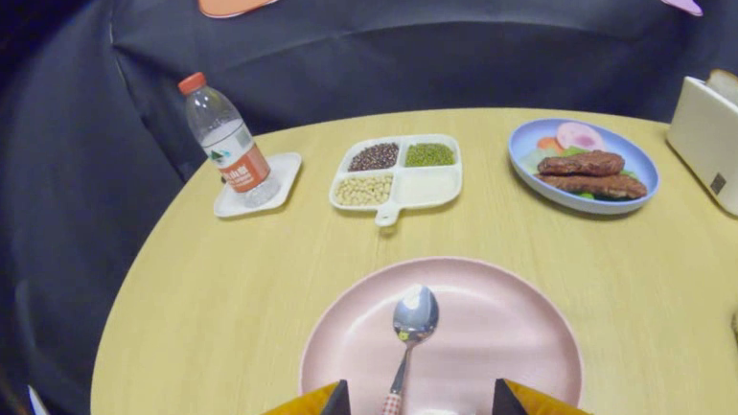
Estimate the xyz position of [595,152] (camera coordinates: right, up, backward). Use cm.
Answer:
(28.2, 9.6, -31.3)

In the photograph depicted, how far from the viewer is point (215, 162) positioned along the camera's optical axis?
381 mm

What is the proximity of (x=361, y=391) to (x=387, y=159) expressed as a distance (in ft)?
1.065

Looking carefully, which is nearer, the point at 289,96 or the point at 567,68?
the point at 567,68

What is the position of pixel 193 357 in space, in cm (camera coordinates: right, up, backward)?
(-20.5, -17.2, -26.0)

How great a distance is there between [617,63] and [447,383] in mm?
779

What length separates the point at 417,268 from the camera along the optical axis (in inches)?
10.03

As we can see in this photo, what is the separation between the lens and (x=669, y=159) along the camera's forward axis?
0.317 metres

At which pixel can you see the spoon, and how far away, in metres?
(401, 379), 0.185 metres

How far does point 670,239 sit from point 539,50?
1.674 ft

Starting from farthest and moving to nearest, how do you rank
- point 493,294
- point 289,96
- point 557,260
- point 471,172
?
point 289,96 → point 471,172 → point 557,260 → point 493,294

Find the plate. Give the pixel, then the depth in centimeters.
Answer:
[509,324], 20.5 centimeters

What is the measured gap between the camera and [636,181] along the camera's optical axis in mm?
255

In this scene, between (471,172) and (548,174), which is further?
(471,172)

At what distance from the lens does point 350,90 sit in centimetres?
65.2

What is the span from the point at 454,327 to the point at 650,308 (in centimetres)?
18.7

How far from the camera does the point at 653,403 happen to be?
0.106 meters

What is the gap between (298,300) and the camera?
0.941ft

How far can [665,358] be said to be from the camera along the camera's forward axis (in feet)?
0.421
